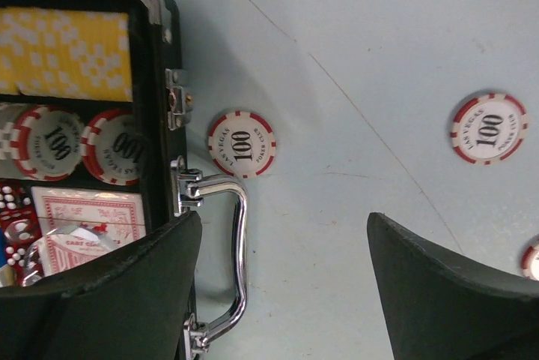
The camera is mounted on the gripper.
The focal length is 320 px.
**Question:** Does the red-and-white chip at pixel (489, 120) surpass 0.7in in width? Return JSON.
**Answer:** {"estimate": true}

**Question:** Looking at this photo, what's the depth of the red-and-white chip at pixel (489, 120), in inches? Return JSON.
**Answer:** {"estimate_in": 6.9}

